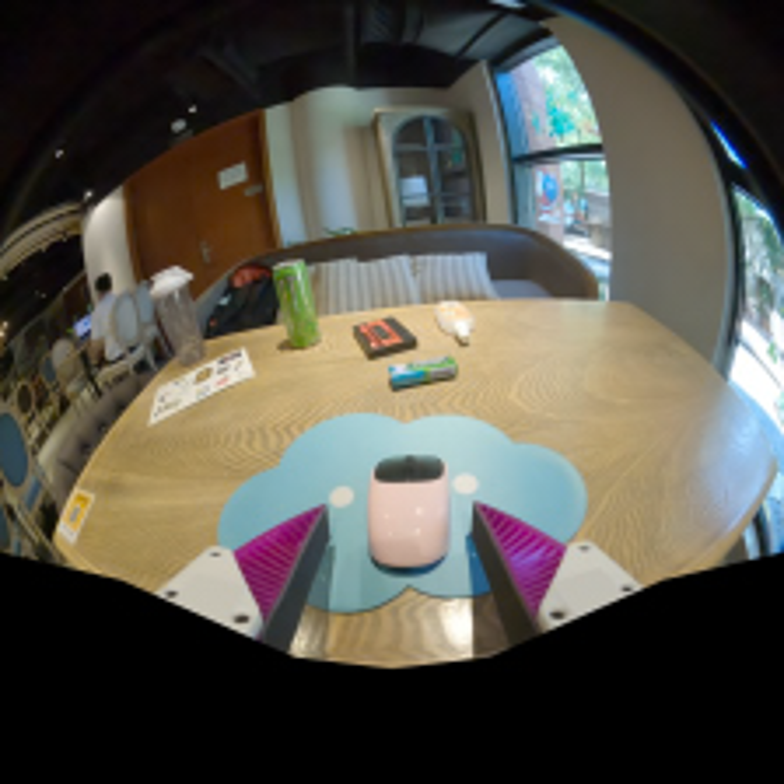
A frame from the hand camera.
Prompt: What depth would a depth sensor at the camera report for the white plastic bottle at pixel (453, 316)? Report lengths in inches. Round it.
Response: 19

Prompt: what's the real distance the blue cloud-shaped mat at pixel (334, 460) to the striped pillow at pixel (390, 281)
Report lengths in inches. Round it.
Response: 42

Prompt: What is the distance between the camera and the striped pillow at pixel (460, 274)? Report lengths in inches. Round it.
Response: 47

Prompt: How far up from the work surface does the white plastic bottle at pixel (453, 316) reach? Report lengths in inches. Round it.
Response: 1

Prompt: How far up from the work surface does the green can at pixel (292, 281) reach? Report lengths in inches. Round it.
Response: 5

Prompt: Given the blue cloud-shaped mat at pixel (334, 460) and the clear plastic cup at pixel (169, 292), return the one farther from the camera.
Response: clear plastic cup

